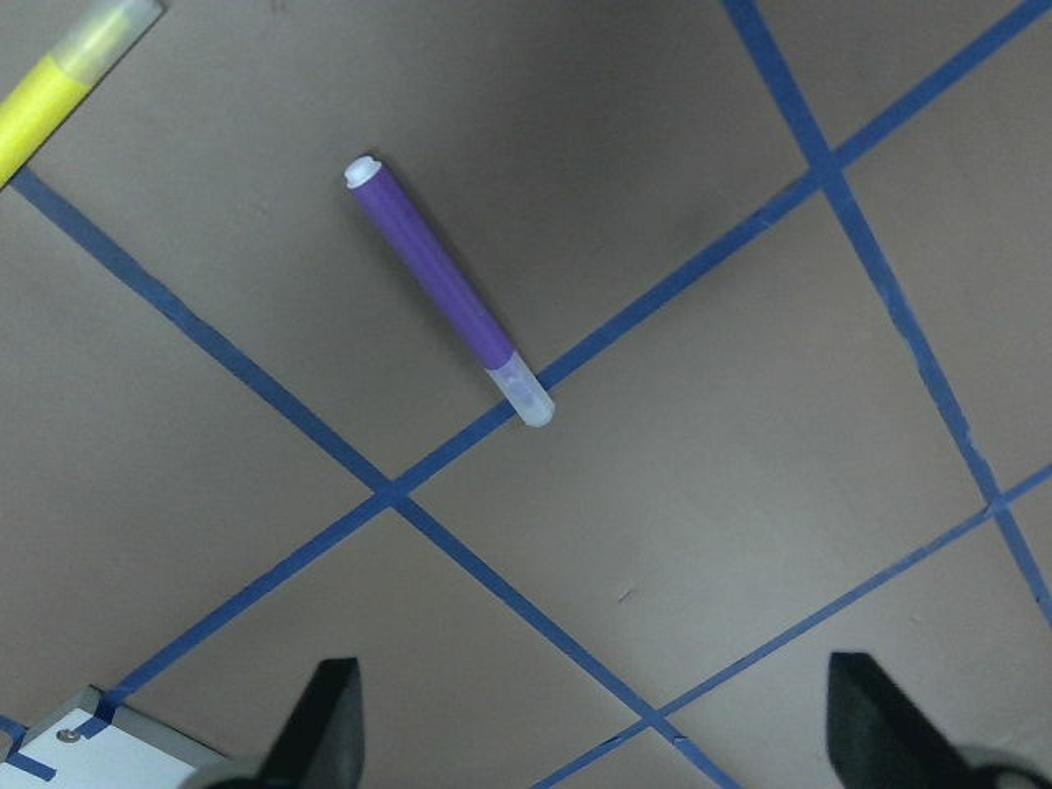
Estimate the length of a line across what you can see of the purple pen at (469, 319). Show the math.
True size ≈ 13.7 cm
Edges: (355, 160), (544, 423)
Size in the image = √((544 - 355)² + (423 - 160)²) = 324 px
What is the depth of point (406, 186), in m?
0.291
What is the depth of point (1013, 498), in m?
0.433
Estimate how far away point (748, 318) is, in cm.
34.5
